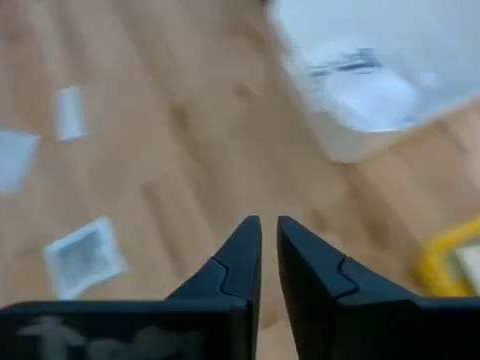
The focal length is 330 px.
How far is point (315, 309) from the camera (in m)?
0.071
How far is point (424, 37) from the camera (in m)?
0.322
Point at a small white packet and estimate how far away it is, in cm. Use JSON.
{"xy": [84, 260], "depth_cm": 27.3}
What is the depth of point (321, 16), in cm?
29.1
